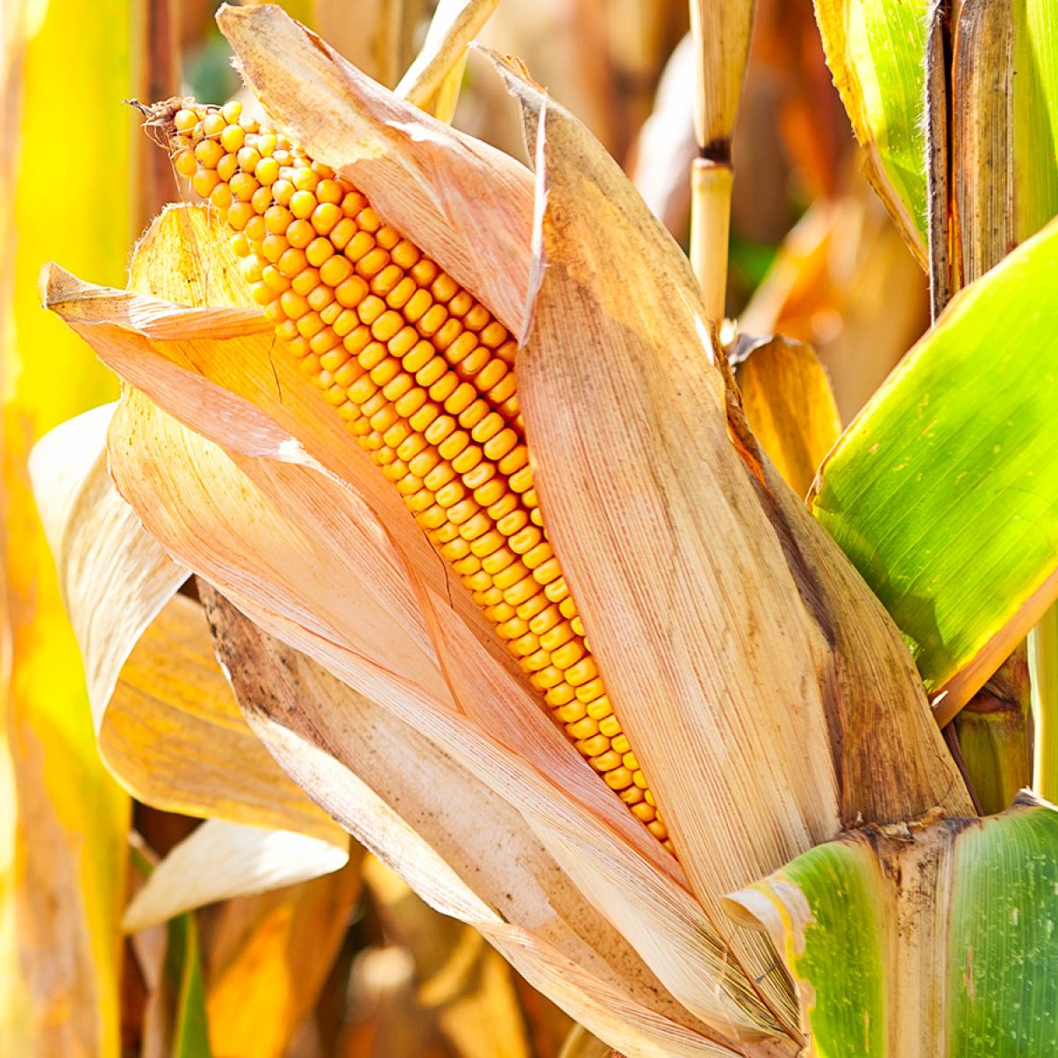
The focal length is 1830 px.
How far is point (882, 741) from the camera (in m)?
0.367
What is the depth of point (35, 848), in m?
0.515
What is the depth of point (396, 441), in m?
0.369
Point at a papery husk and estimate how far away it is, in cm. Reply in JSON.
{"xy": [704, 557], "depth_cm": 36.0}
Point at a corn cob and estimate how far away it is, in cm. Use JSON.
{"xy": [411, 398], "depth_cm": 36.4}
